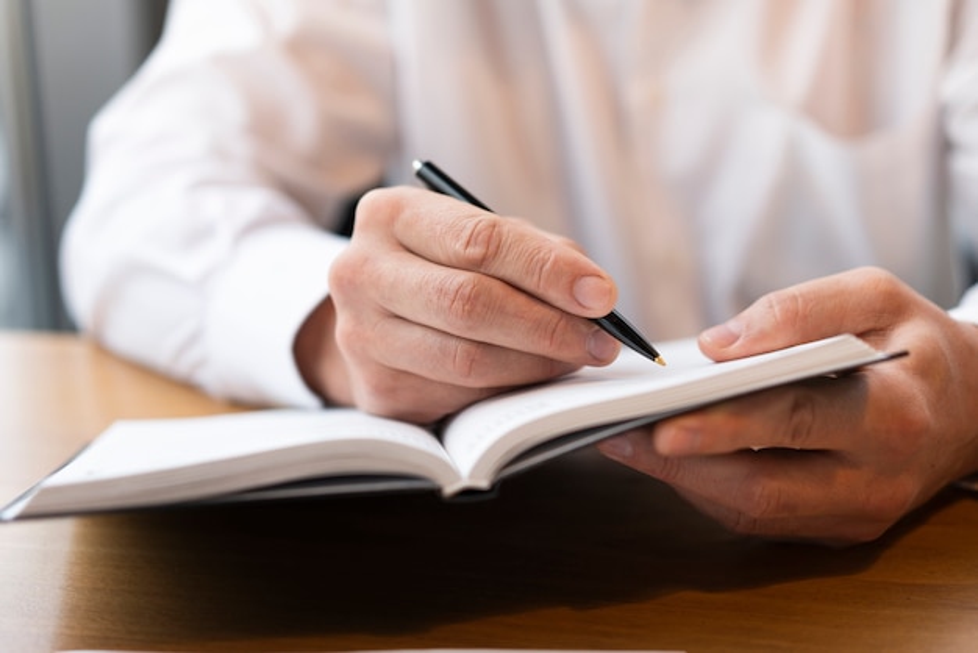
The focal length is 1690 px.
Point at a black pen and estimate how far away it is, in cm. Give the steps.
Pixel: (605, 324)
Endpoints: (414, 161), (661, 364)
Apparent size = sqrt((661 - 414)**2 + (364 - 161)**2) = 320 px
True size ~ 12.3 cm
Distance from the camera = focal length * true size / apparent size = 1690 * 12.3 / 320 = 65.0 cm
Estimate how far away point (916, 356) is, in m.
0.641
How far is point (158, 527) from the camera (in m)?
0.672
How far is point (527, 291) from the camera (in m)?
0.646
